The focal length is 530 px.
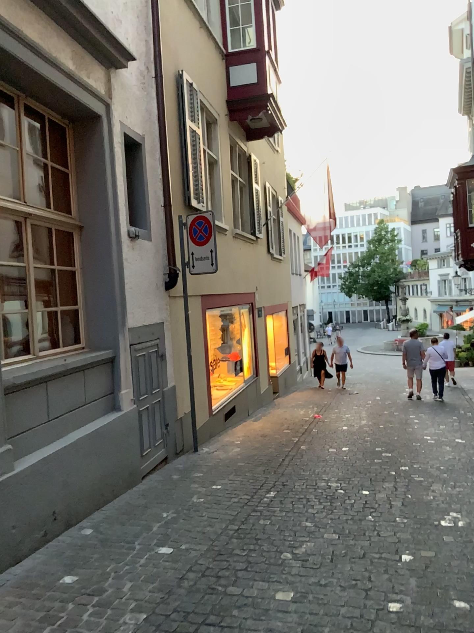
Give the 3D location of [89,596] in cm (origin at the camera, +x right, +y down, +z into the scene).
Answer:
(-85, 166, 306)

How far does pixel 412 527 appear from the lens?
400cm

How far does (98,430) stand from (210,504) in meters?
1.18

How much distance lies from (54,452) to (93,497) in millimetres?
782

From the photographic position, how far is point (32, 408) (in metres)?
3.88

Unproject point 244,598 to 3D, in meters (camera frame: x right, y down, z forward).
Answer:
(0.05, 1.64, 2.99)

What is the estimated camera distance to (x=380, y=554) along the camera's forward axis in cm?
352

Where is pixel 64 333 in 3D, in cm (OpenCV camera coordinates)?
(-161, 23, 493)

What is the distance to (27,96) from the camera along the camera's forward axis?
457cm

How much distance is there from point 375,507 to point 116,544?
2.14m

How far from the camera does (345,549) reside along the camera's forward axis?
3.61m

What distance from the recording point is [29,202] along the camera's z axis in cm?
468

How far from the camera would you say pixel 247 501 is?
4.69 metres

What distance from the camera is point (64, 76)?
4418 millimetres

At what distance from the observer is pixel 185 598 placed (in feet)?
9.92
